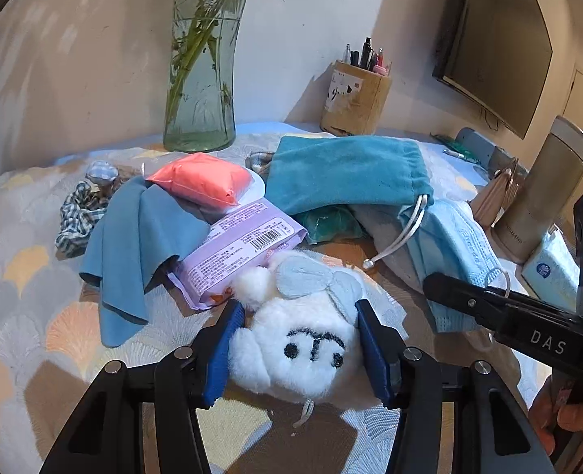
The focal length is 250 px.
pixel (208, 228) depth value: 0.149 metres
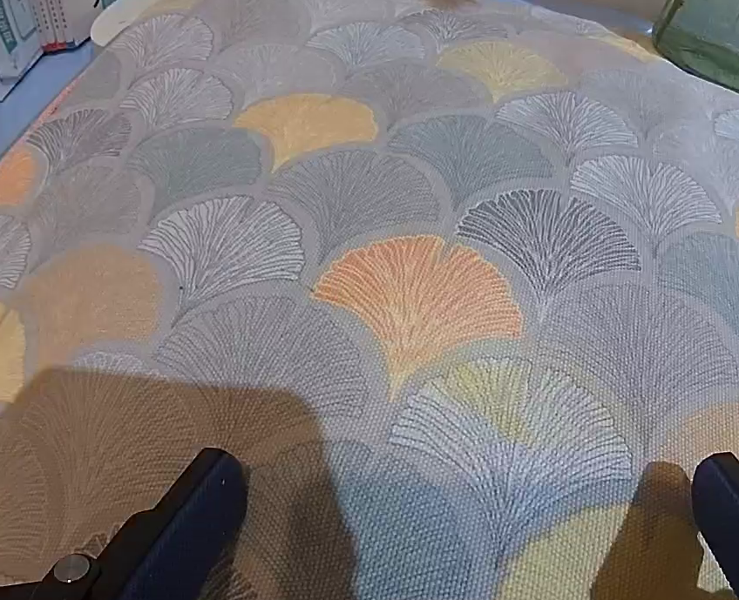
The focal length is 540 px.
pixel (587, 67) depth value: 0.221 metres
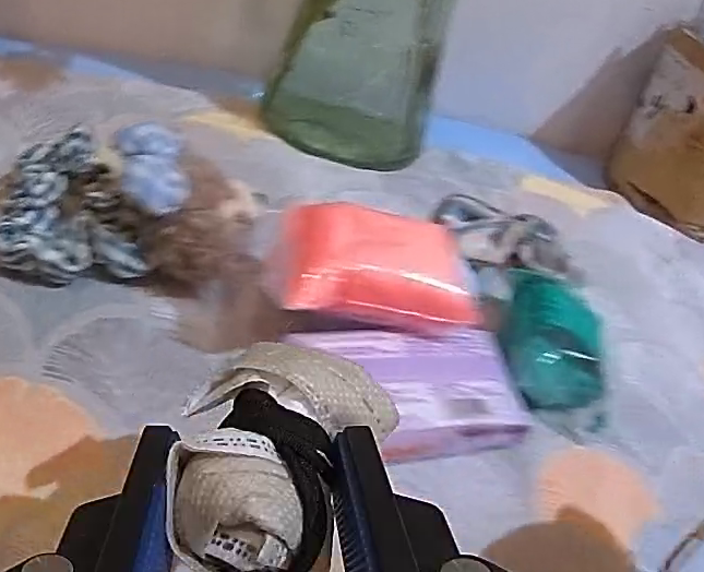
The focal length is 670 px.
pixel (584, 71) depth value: 0.431 metres
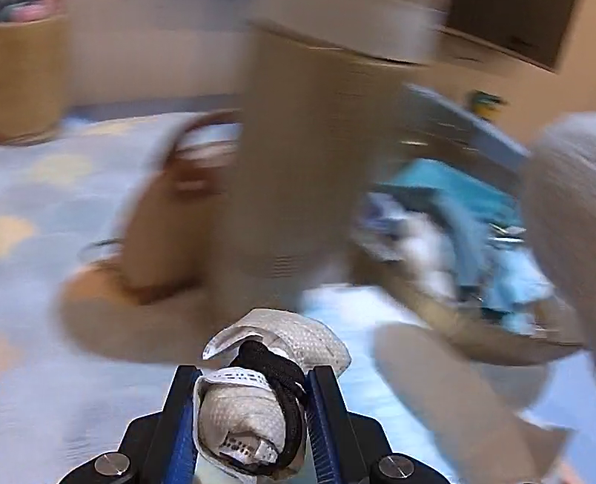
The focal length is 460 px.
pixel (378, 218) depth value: 0.310 metres
